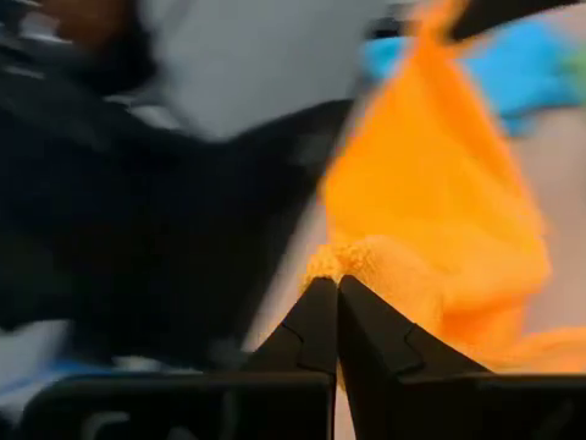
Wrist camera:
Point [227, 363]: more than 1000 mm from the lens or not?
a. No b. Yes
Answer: a
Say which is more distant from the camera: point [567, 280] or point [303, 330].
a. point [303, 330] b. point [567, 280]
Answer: b
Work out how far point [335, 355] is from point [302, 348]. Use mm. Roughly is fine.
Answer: 5 mm
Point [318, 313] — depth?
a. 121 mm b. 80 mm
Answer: b
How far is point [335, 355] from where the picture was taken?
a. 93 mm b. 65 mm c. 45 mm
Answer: b
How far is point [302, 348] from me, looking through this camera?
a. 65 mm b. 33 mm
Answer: a
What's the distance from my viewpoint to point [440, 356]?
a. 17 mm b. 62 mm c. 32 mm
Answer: b
